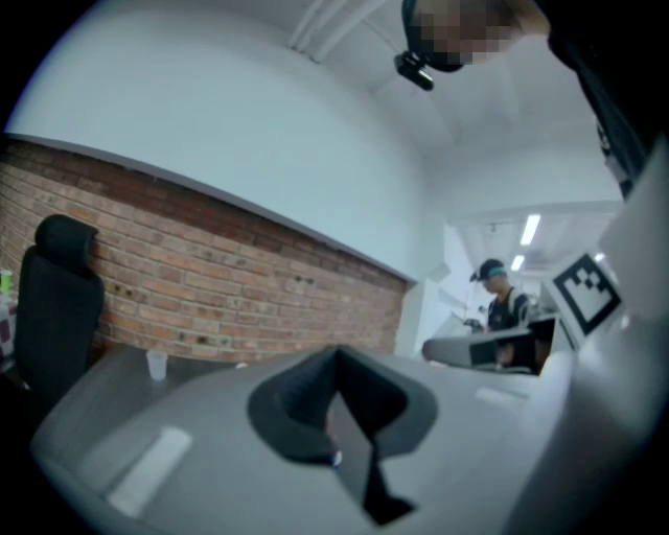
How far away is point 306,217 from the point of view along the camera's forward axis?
0.646 m

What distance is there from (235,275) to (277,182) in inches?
16.30

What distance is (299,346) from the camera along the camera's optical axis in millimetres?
749

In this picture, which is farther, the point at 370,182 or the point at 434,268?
the point at 434,268

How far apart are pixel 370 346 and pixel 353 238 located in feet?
2.644

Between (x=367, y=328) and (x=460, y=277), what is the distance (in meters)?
2.626

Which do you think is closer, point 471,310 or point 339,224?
point 339,224

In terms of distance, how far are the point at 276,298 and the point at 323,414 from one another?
0.664 m

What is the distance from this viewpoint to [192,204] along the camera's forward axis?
1.542 ft

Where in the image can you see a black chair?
(59, 304)

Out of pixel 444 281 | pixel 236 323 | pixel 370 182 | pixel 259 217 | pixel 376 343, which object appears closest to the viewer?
pixel 236 323

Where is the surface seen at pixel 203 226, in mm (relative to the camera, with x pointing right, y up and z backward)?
(-518, 167, -503)

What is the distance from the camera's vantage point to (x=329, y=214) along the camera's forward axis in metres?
0.718

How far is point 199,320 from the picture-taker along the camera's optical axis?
1.596 feet

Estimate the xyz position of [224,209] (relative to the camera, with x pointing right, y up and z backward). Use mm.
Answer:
(-456, 244, -549)

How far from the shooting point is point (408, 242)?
118.6 cm

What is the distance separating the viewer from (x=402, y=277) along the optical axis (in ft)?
4.102

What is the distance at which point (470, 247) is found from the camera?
334.5cm
